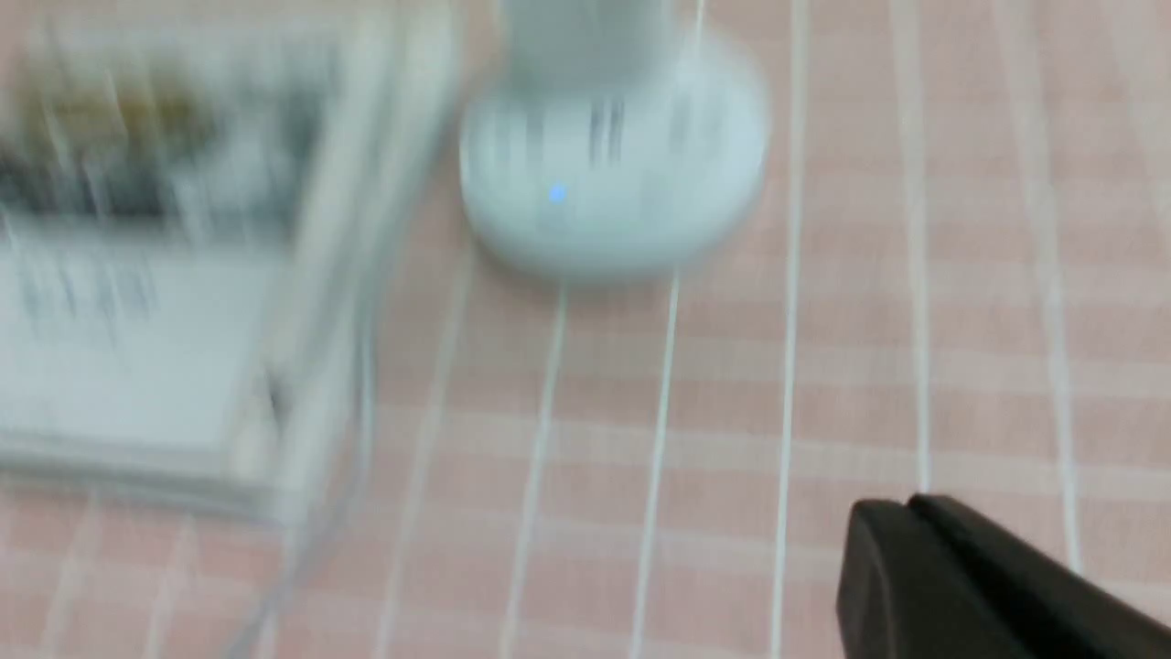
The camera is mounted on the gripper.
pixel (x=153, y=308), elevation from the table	3.3 centimetres.
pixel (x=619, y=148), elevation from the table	2.6 centimetres.
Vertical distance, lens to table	30.6 centimetres.
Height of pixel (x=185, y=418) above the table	3.5 centimetres.
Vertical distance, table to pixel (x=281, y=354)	2.4 centimetres.
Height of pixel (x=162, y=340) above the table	3.4 centimetres.
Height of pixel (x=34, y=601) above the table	0.0 centimetres.
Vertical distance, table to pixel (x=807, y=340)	0.0 centimetres.
